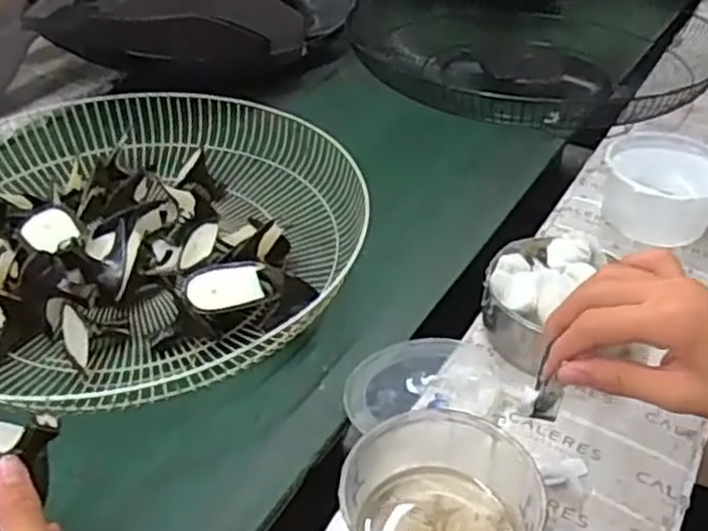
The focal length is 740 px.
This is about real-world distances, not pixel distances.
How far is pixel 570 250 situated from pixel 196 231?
33.4 cm

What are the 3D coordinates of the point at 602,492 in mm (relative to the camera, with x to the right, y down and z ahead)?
(169, 155, 498)

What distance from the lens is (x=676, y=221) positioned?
0.684 m

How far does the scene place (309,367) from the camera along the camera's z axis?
0.612 m

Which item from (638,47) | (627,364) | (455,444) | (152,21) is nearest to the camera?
(627,364)

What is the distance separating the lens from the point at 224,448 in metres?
0.555

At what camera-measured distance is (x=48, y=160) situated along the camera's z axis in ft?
2.697

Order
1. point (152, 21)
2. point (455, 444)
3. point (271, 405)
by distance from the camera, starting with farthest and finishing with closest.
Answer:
1. point (152, 21)
2. point (271, 405)
3. point (455, 444)

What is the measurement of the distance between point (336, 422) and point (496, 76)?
59.6 cm

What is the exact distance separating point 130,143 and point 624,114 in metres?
0.560

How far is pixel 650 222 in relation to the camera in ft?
2.268

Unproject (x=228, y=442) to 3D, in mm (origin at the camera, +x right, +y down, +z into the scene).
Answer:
(-95, 134, 560)

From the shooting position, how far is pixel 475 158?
843 millimetres

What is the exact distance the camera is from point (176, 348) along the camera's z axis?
0.608 meters

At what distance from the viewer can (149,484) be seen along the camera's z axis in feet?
1.725

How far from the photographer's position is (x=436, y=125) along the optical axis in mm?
864

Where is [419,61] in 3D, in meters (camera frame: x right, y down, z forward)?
(0.095, -0.296, 1.078)

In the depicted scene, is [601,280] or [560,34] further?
[560,34]

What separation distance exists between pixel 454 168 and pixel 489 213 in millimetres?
72

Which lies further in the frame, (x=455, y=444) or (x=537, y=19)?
(x=537, y=19)

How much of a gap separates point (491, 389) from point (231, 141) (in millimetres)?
437

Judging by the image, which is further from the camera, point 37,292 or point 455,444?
point 37,292

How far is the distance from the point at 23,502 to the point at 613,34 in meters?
1.080
